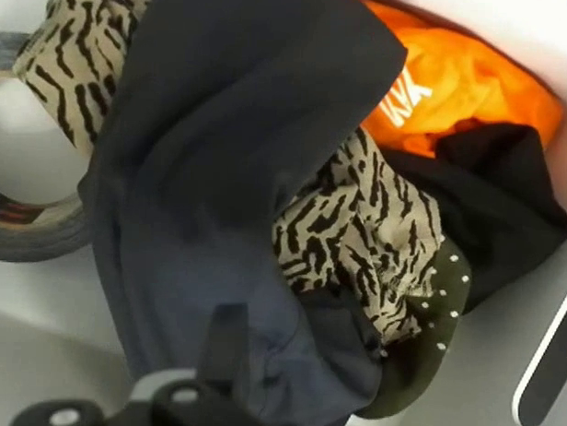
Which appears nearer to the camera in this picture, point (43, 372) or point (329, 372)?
point (329, 372)

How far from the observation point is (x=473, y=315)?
17.44 inches

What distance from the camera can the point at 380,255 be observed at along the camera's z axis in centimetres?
35.1

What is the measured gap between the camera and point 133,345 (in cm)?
30.8

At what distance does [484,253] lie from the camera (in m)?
0.38

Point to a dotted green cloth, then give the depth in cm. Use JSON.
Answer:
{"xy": [425, 352], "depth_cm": 36.9}

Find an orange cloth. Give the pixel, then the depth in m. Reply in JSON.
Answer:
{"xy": [495, 89], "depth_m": 0.381}

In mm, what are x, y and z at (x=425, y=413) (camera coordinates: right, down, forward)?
(96, 135, 449)

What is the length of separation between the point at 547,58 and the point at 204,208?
20.5cm

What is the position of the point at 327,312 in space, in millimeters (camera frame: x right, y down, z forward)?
(22, 51, 344)

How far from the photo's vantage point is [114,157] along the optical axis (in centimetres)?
28.6

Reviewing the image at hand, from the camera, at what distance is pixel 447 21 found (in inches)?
14.49

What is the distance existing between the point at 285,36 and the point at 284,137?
0.06 meters

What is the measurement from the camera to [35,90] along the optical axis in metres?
0.33

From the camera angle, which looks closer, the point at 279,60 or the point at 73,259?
the point at 279,60

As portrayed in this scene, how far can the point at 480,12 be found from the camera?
32.4 cm

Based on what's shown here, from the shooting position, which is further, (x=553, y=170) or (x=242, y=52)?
(x=553, y=170)

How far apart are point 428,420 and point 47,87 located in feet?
1.02

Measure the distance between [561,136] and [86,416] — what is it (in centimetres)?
37.8
